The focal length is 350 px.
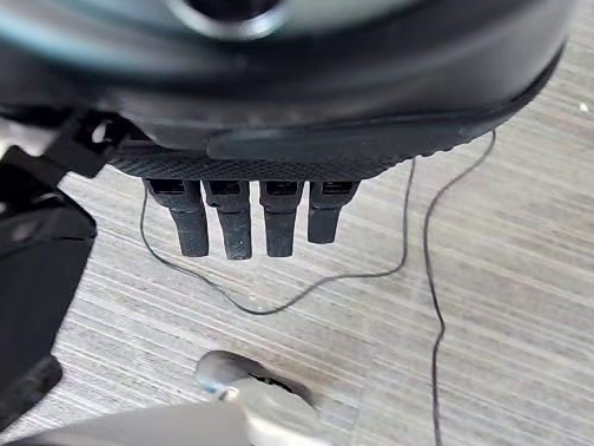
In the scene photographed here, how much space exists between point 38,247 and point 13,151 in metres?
0.036

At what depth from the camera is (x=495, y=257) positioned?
73.6 centimetres

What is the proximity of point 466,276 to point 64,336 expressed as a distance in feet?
2.514

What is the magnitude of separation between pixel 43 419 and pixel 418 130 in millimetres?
802

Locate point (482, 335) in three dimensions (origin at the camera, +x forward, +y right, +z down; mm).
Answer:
(705, 352, 215)

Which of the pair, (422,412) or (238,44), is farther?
(422,412)

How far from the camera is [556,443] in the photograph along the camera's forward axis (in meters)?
0.683

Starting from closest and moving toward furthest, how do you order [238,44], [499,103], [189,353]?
[238,44]
[499,103]
[189,353]

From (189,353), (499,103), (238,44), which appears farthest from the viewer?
(189,353)

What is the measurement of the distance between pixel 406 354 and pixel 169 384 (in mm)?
437

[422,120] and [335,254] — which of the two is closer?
[422,120]

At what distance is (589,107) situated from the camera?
816 mm

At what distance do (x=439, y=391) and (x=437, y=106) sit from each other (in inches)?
28.94

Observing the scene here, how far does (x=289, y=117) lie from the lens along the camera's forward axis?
61 millimetres

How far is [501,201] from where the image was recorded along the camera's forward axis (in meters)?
0.759

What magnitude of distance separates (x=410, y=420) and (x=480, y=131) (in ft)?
2.367

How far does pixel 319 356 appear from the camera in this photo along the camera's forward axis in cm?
67.0

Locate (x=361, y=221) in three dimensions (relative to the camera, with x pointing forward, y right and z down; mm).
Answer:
(721, 127, -3)

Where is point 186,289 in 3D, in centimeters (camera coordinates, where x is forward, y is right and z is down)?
(64.3, -20.4, 12.3)

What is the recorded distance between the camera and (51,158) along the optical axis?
0.195 ft

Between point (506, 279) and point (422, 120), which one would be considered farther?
point (506, 279)

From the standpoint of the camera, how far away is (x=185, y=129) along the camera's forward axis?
0.201 ft

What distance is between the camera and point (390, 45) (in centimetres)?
5.1
